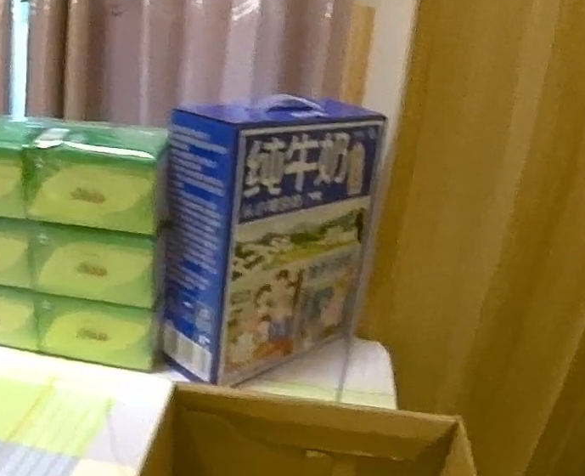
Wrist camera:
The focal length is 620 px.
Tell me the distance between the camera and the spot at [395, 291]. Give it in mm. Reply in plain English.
The spot at [395, 291] sits about 752 millimeters away.
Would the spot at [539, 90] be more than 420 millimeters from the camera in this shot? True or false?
True
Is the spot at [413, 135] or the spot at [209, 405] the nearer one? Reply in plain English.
Going with the spot at [209, 405].
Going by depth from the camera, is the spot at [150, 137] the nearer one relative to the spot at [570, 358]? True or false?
True
